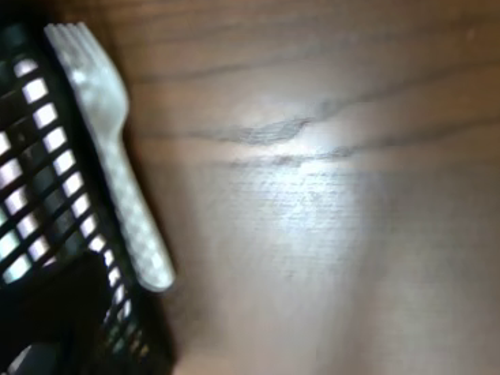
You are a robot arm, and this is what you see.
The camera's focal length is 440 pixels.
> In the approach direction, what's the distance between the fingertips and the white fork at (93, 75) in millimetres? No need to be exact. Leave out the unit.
126
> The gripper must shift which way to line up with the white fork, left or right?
left
